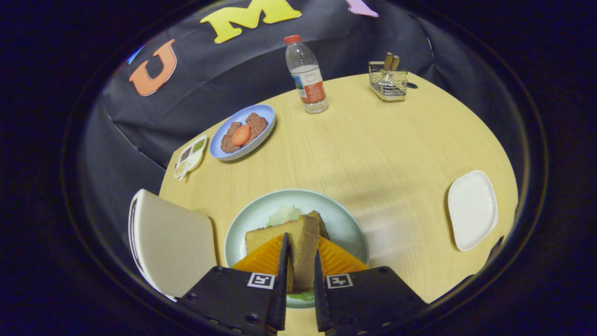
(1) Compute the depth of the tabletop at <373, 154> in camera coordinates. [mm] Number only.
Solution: 239
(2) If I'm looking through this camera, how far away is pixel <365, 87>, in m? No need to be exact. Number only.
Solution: 0.36
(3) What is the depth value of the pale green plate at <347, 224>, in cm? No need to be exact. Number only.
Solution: 17
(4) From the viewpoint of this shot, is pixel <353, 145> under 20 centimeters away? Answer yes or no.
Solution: No.
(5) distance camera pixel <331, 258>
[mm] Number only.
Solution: 94
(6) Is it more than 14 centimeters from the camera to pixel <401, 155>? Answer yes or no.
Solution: Yes.
